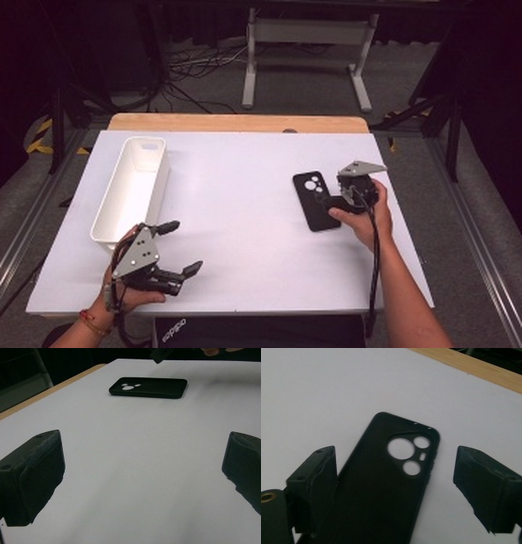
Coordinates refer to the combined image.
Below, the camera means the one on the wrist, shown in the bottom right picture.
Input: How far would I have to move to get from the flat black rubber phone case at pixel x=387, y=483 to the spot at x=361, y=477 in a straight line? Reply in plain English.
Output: About 25 mm, straight-line.
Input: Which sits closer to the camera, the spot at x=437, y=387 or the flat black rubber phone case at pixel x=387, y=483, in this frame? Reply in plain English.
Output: The flat black rubber phone case at pixel x=387, y=483, I think.
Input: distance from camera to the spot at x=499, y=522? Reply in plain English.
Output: Roughly 74 mm from the viewpoint.
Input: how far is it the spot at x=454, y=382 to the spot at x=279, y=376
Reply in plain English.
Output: Around 261 mm.
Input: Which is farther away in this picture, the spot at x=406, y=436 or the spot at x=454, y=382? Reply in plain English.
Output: The spot at x=454, y=382.
